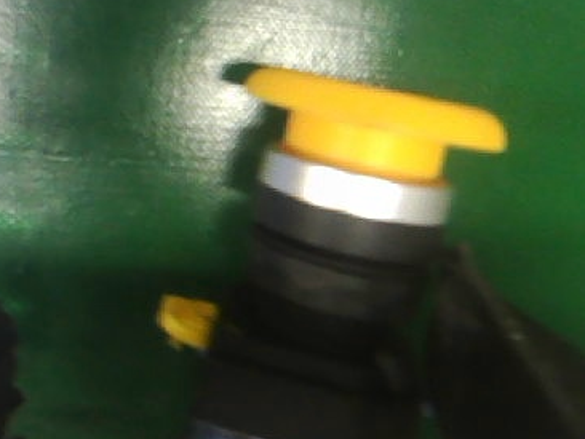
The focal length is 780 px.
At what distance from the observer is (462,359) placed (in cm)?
11.4

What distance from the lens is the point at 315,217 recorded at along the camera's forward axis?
11.6 cm

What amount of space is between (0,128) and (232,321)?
0.05 meters

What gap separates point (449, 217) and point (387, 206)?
3.2cm

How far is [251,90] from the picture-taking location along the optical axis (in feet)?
0.42

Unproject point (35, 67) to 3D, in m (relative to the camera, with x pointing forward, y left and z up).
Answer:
(0.127, 0.043, 0.025)

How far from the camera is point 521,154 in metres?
0.14

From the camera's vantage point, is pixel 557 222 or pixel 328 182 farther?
pixel 557 222

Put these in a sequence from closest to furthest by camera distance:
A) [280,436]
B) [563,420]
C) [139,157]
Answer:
[563,420], [280,436], [139,157]

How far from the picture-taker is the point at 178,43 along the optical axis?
0.13 m

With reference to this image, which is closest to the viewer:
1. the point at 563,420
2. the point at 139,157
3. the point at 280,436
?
the point at 563,420

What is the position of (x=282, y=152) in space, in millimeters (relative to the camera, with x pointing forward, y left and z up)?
(121, 2, 10)

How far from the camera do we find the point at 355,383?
0.12m

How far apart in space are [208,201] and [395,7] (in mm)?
47

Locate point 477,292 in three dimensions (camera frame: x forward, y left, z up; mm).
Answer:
(110, -25, -10)

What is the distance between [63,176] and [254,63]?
0.04 meters

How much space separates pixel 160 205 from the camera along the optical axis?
5.32 inches

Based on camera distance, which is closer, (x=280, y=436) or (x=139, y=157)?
(x=280, y=436)

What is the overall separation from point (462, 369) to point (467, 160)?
0.142 feet

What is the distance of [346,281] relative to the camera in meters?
0.12

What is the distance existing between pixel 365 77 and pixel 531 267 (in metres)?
0.05

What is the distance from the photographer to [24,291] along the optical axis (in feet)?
0.44
